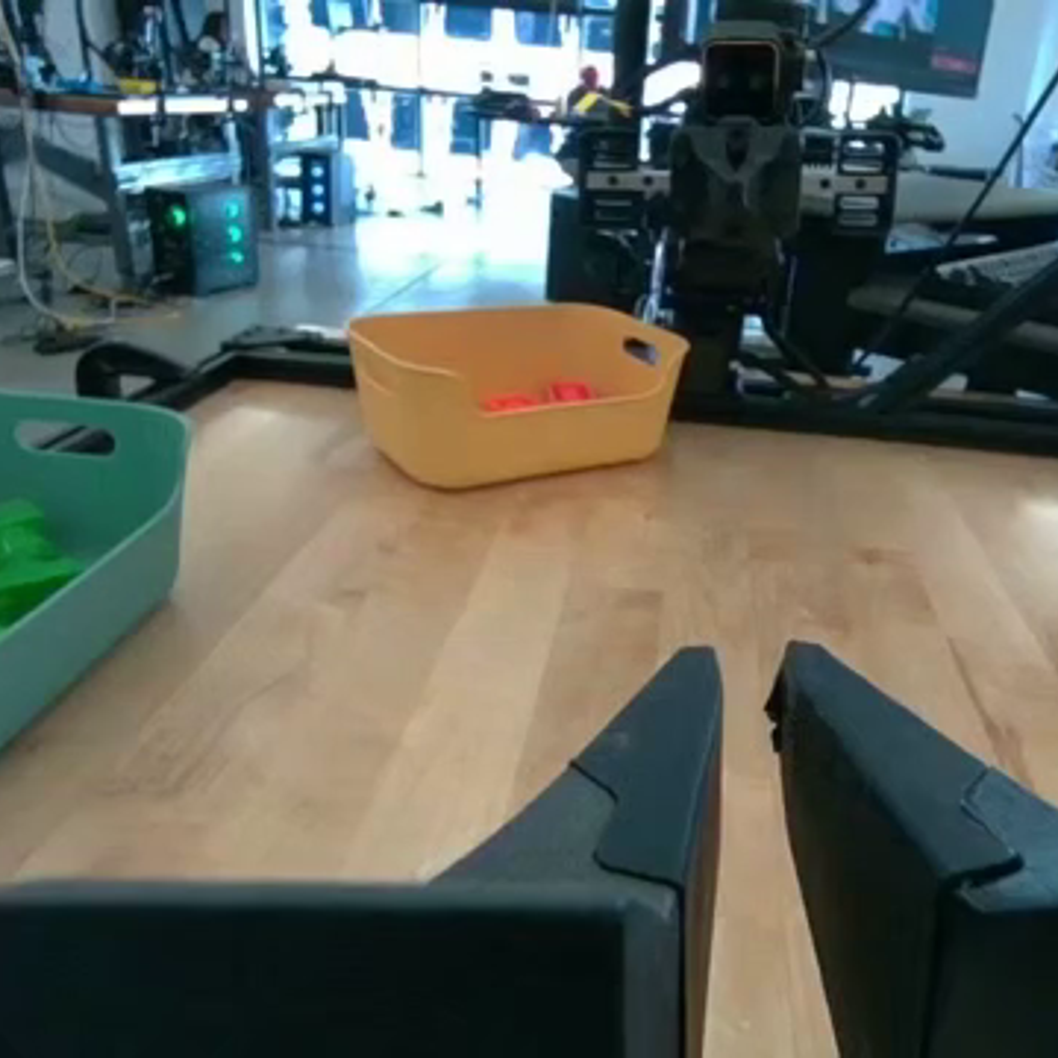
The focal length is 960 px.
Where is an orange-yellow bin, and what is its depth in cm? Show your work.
Pixel: (468, 439)
Endpoints: (363, 404), (674, 385)
Apparent size = sqrt((674 - 363)^2 + (404 - 385)^2) = 312 px
Real size: about 19.5 cm
Distance = focal length * real size / apparent size = 960 * 19.5 / 312 = 60.0 cm
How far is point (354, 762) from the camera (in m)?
0.344
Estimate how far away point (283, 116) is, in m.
4.610
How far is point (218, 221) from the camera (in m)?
4.406
